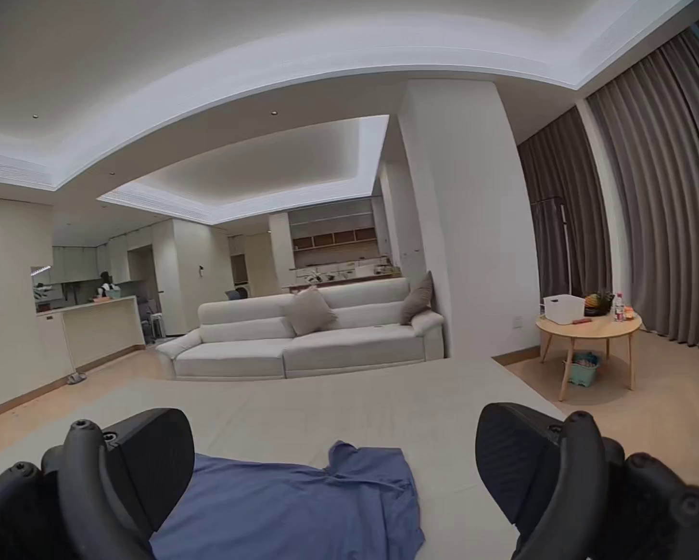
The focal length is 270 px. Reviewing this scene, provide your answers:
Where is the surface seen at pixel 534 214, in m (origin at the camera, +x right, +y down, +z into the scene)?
(2.702, -0.949, 3.359)

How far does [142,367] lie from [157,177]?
2.774m

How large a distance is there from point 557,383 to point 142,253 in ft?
23.683

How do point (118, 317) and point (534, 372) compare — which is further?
point (118, 317)

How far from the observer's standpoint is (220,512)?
1.380ft

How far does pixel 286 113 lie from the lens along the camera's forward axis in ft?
6.900

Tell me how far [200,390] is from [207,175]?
3738 millimetres

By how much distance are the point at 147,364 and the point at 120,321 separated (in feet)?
4.004

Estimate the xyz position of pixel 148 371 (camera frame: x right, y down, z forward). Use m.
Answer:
(-2.567, 1.177, 2.766)

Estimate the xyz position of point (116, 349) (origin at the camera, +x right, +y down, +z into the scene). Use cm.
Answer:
(-380.2, 114.9, 330.5)

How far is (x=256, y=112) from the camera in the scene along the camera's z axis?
1.978 m

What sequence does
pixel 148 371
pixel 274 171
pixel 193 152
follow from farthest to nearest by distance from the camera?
pixel 274 171
pixel 148 371
pixel 193 152

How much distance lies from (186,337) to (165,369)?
0.452 metres

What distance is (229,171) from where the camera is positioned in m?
3.806

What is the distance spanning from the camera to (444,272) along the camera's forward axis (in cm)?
196.8

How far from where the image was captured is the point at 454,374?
1.026 metres

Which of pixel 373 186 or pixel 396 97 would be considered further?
pixel 373 186

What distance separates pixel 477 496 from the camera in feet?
1.362

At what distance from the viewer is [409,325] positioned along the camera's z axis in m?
2.363

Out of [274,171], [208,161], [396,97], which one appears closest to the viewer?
[396,97]

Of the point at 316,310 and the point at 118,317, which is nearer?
the point at 316,310

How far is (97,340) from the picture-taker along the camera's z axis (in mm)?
2923

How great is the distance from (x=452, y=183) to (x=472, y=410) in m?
1.622
